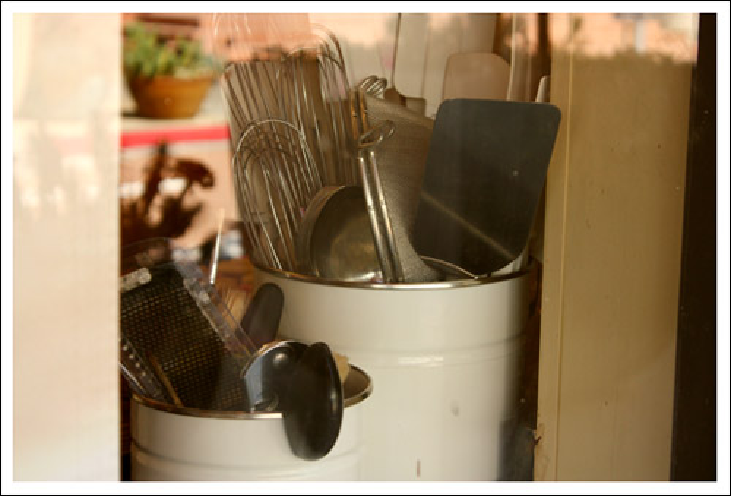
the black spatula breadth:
3.5 inches
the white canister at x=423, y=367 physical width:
7.9 inches
